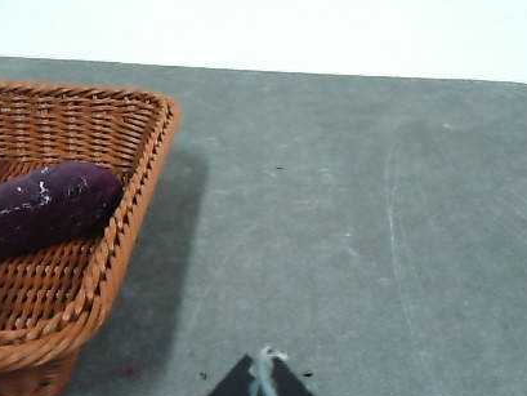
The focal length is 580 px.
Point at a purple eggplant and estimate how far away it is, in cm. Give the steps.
Position in the image: (57, 204)
Endpoints: (5, 182), (25, 253)
Span in pixels = √((25 − 5)² + (253 − 182)²) = 74 px
Physical span ≈ 4.1 cm
Distance = focal length × physical span / span in pixels = 580 × 4.1 / 74 = 32.1 cm
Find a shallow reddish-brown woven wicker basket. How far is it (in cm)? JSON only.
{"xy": [43, 302], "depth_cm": 30.9}
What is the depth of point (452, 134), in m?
0.585
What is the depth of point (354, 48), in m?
0.701
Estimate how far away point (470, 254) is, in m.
0.401
